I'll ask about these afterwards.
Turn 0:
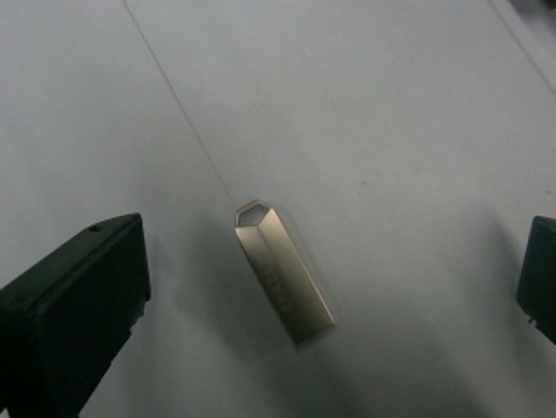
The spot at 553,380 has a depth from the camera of 9.3 centimeters.
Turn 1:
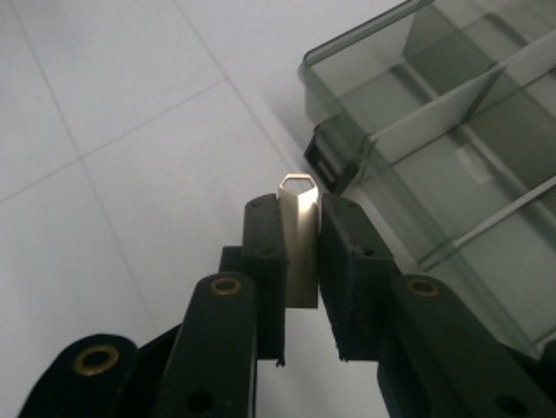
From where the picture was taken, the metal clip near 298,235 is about 9.1 centimeters away.
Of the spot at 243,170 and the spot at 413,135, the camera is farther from the spot at 243,170.
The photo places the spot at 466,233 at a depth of 16.4 centimeters.
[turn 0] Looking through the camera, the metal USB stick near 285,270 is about 10.3 centimeters away.
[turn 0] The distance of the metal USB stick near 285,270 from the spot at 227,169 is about 3.3 centimeters.
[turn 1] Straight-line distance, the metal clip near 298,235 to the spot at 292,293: 1.4 centimeters.
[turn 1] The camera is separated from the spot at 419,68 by 19.7 centimeters.
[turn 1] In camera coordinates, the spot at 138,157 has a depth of 19.8 centimeters.
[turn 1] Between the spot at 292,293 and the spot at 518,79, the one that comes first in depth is the spot at 292,293.
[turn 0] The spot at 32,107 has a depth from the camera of 11.7 centimeters.
